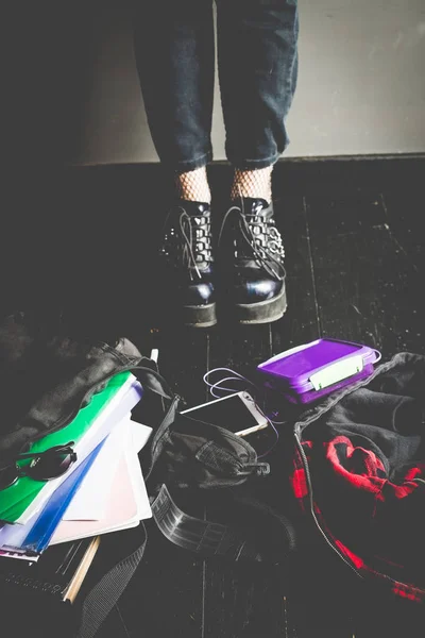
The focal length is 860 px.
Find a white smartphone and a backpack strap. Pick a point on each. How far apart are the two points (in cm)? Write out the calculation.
White smartphone: pixel (231, 414), depth ≈ 133.1 cm
Backpack strap: pixel (219, 532), depth ≈ 118.9 cm
Offset in the image plane ≈ 14.8 cm
Depth offset = 133.1 − 118.9 = 14.2 cm
Total distance = √(offset in the image plane² + depth offset²) = √(14.8² + 14.2²) = 20.5 cm
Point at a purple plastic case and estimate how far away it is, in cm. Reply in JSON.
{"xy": [318, 368], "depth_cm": 129.7}
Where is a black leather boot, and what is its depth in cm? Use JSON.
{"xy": [189, 264], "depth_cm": 145.9}
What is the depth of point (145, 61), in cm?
138.7
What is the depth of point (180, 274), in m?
1.46
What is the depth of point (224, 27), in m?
1.36
